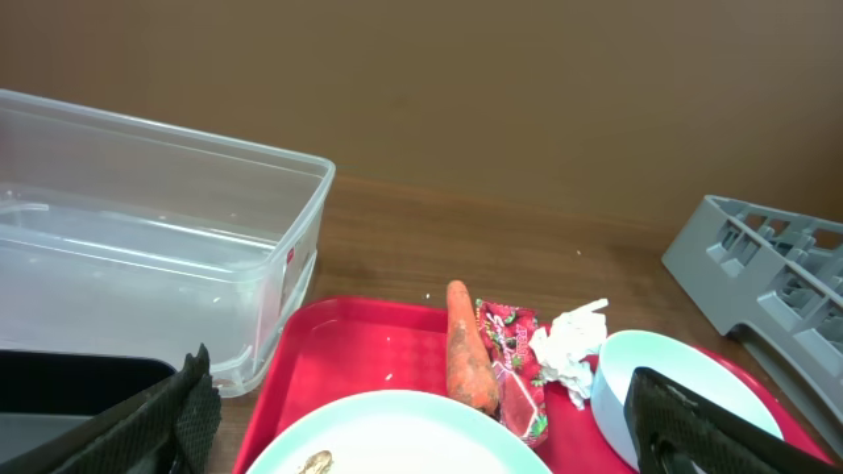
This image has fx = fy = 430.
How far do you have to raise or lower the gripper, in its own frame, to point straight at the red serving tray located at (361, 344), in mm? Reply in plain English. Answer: The up/down move of the end effector in its own frame that lines it up with the red serving tray located at (361, 344) is 151 millimetres down.
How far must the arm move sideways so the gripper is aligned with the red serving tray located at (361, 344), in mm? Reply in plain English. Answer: The arm's lateral step to align the jaws with the red serving tray located at (361, 344) is 48 millimetres to the left.
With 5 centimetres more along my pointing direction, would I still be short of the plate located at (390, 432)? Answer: yes
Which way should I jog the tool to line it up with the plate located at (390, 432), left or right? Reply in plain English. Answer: Relative to my fingers, the plate located at (390, 432) is on my left.
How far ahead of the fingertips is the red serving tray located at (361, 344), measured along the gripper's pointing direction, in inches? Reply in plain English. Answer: Counting only the direction the gripper points, the red serving tray located at (361, 344) is ahead of the jaw tips by 7.6 inches.
